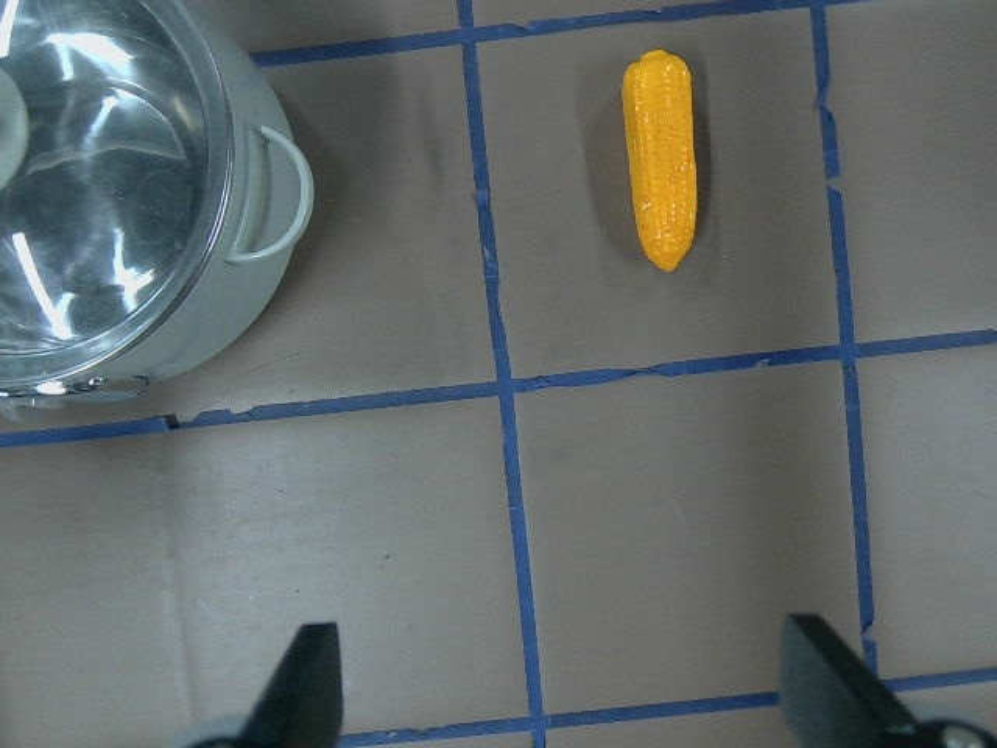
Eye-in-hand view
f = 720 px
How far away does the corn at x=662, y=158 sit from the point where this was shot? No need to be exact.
approx. 46 cm
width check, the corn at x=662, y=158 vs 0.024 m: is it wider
yes
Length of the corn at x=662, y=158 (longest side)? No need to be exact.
approx. 14 cm
